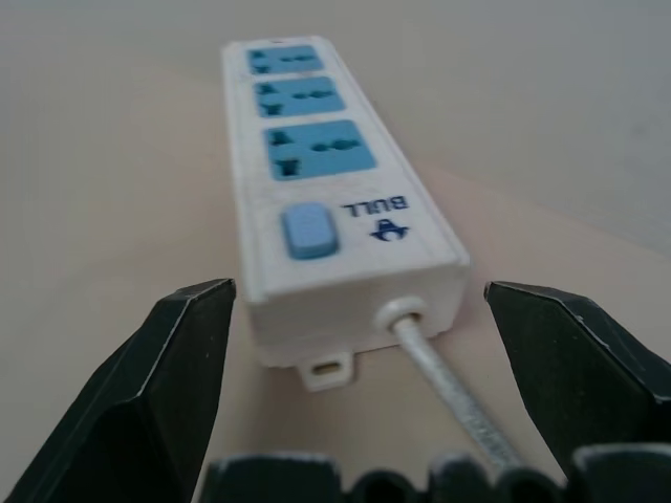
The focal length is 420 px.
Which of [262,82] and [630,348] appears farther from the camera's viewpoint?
[262,82]

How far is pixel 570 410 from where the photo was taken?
72 mm

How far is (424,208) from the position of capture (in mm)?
126

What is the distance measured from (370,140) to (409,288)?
0.063m

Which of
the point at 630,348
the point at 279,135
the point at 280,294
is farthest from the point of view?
the point at 279,135

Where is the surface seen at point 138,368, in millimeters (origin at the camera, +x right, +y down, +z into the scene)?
(-29, 18, 62)

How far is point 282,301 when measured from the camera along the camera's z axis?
0.347 ft

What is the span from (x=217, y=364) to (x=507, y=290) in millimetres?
67

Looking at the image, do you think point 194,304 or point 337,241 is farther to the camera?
point 337,241

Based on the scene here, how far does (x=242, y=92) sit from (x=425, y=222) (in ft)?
0.338

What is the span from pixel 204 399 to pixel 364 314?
5.3cm

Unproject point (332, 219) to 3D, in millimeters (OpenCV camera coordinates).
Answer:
(1, -9, 121)

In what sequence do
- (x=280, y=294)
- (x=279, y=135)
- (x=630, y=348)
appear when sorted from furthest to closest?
(x=279, y=135), (x=280, y=294), (x=630, y=348)

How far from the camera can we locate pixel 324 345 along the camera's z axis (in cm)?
12.3

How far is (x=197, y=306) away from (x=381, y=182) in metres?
0.077

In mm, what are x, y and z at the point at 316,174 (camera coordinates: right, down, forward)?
(-5, -25, 137)

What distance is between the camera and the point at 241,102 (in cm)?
17.0

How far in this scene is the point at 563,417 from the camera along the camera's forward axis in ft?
0.243

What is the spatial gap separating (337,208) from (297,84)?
0.084 m

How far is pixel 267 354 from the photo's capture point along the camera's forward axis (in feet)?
0.393

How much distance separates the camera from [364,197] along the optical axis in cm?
12.8

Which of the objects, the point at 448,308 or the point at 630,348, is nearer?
the point at 630,348

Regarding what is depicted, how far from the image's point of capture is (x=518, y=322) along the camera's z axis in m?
0.090
